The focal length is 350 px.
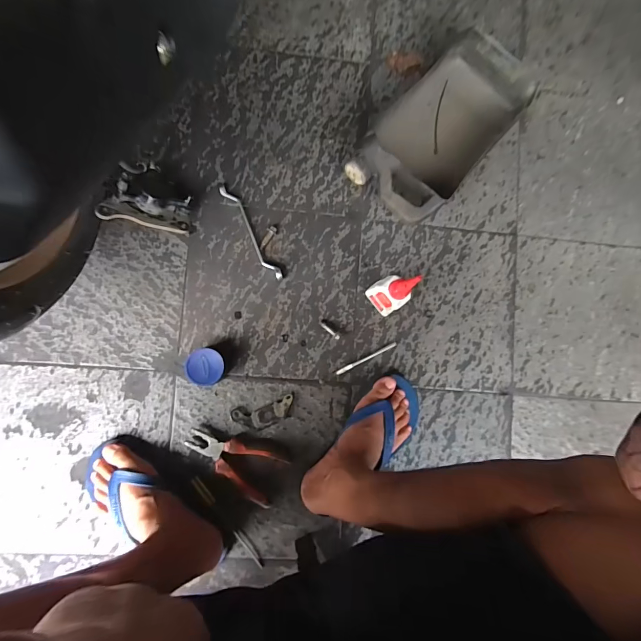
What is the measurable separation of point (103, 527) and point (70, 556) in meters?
0.063

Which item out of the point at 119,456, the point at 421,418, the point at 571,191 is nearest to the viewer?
the point at 119,456

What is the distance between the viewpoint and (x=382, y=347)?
2.075ft

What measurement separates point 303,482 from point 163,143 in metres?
0.626

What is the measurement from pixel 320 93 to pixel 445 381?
58.3 cm

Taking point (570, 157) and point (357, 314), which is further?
point (570, 157)

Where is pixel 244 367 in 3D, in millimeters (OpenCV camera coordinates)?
(-131, 82, 610)

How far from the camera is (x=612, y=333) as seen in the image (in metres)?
0.670

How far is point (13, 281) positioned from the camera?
0.382 meters

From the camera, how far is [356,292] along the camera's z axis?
2.093 ft

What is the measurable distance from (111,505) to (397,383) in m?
0.486

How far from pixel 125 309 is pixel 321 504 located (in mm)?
449

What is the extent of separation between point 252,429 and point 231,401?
0.058 meters

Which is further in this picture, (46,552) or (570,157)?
(570,157)

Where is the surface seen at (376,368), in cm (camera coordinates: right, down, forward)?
(10.0, 8.6, 63.0)

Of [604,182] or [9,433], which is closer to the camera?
[9,433]

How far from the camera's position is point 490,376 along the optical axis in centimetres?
64.5

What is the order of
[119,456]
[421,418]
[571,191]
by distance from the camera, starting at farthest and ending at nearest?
[571,191]
[421,418]
[119,456]

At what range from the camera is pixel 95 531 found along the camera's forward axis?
22.56 inches

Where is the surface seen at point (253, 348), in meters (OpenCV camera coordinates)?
(-0.116, 0.050, 0.614)

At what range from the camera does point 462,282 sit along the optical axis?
65.6 cm

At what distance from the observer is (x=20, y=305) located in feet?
1.312

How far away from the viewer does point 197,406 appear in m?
0.597
